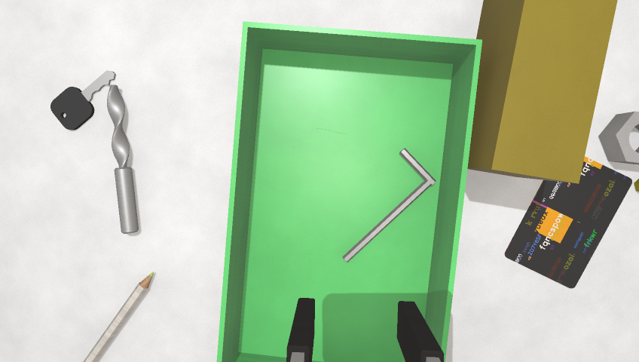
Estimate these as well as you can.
Q: How far away from the viewer does the nut near (619, 139) sit? Say it as you would aloud.
A: Twenty-five centimetres.
Q: Please report the distance between the lens and the tray near (341, 185). Say it as you would aloud.
A: Twenty-seven centimetres.
Q: How far is the hex key near (397, 209) to the pencil near (119, 320)? Say it as you would aloud.
A: Twenty-two centimetres.
Q: Compute the depth of the block near (538, 86) in camera coordinates. Say it as you would aloud.
A: Twenty centimetres.
Q: Need depth of the hex key near (397, 209) from the camera. Say it as you would aloud.
A: Twenty-six centimetres.
